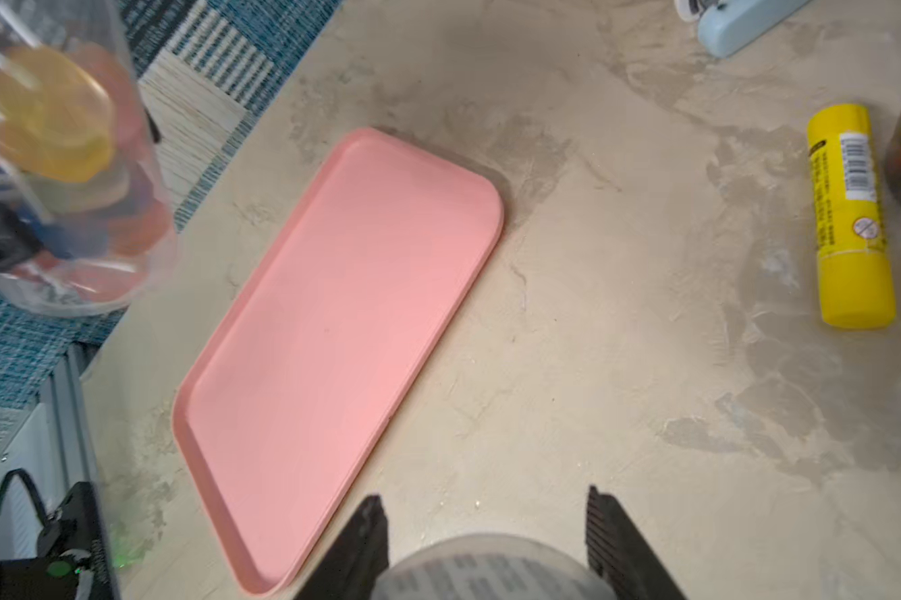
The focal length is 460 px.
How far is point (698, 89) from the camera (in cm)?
28.6
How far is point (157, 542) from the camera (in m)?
0.380
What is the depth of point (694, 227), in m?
0.256
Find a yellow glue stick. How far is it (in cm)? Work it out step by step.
Location: (858, 305)
Endpoints: (838, 105), (860, 328)
Apparent size = √((860 − 838)² + (328 − 105)²) = 224 px
Physical size ≈ 9.9 cm
Depth = focal length × physical size ÷ apparent size = 460 × 9.9 ÷ 224 = 20.3 cm
